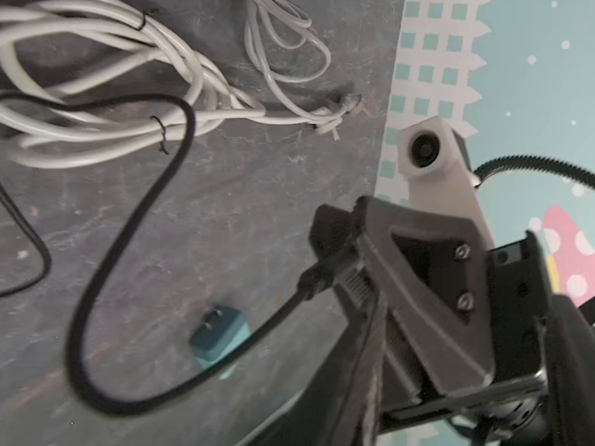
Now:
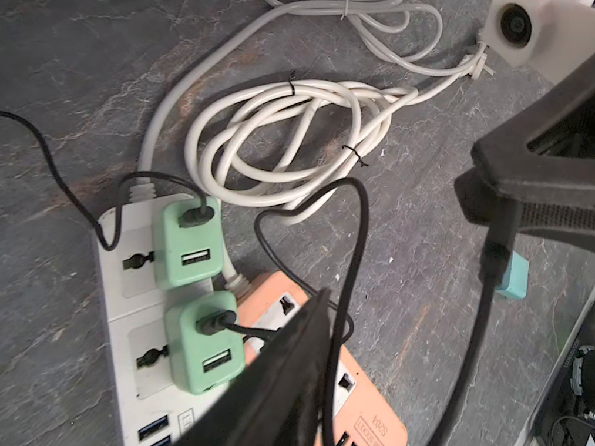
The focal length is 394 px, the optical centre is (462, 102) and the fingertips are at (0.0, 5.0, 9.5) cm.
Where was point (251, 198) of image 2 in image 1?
out of view
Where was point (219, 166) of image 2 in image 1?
out of view
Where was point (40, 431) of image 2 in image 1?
out of view
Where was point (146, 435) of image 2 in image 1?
out of view
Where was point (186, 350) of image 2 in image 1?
out of view
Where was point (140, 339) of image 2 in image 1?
out of view
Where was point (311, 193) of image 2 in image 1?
[73, 143]
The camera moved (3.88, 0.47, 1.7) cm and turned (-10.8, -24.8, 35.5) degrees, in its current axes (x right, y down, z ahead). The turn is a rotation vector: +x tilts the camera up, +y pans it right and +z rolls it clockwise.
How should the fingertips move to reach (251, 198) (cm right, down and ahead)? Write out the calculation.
In image 1: out of view, so can't triangulate
Depth by eye ≈ 27.2 cm
Right of the camera ≈ -14.6 cm
Down from the camera ≈ 6.2 cm
From the fingertips = (right, down, depth) - fingertips = (-14.6, 6.2, 27.2) - (0.0, 5.0, 9.5) = (-14.6, 1.2, 17.7) cm
Between the fingers? no
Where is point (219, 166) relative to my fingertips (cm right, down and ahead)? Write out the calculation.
In image 1: out of view, so can't triangulate
Depth by eye ≈ 27.9 cm
Right of the camera ≈ -17.3 cm
Down from the camera ≈ 4.2 cm
From the fingertips = (right, down, depth) - fingertips = (-17.3, 4.2, 27.9) - (0.0, 5.0, 9.5) = (-17.3, -0.8, 18.4) cm
Between the fingers? no
